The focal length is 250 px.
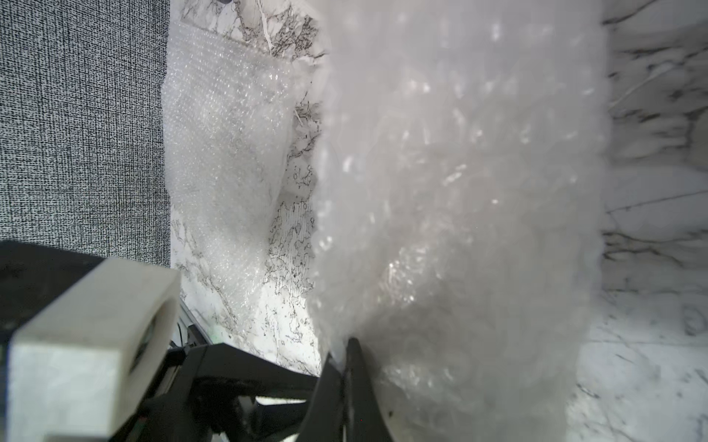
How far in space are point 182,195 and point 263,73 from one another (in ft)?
1.08

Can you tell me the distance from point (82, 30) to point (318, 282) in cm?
64.0

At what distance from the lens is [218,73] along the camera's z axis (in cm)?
35.4

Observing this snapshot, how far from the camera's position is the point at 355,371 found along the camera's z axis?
0.246 feet

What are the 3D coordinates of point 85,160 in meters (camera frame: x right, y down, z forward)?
(-0.518, -0.102, 0.494)

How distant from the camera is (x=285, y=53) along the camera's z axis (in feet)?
0.83

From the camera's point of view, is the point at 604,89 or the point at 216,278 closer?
the point at 604,89

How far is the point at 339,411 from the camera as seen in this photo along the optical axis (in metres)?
0.07

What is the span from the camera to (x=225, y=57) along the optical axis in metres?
0.34

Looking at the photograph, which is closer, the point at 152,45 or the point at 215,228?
the point at 215,228

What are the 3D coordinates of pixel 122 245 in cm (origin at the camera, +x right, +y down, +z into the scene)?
(-50.2, 6.3, 55.9)

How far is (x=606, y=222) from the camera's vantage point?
10.6 centimetres

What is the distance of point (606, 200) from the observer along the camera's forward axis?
10.6 cm

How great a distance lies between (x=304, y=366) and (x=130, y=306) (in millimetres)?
217

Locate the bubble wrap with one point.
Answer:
[460, 190]

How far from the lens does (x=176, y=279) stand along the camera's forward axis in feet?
0.29

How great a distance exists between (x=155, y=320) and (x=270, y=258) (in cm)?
21.1

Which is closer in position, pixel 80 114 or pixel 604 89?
pixel 604 89
